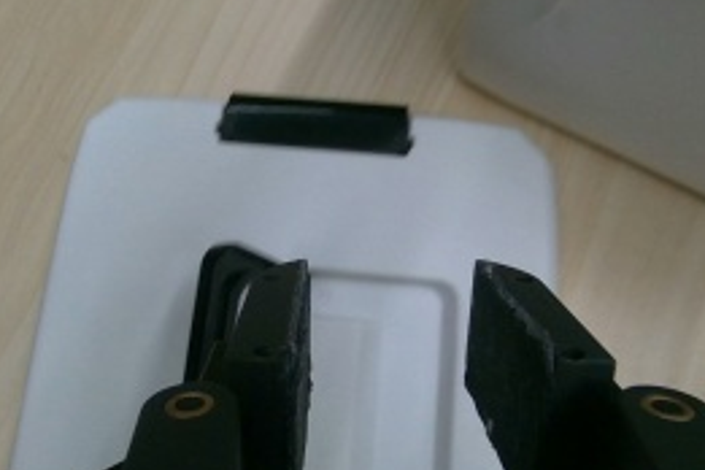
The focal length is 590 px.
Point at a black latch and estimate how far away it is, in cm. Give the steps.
Location: (317, 122)
Edges: (223, 116), (409, 131)
Span in the image = √((409 - 223)² + (131 - 116)²) = 187 px
Real span ≈ 6.8 cm
Depth = focal length × real span / span in the image = 590 × 6.8 / 187 = 21.5 cm
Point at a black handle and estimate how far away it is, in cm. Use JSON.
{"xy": [217, 301], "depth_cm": 18.5}
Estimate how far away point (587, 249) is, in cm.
23.3
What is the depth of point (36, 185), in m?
0.238
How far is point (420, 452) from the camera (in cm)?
19.3
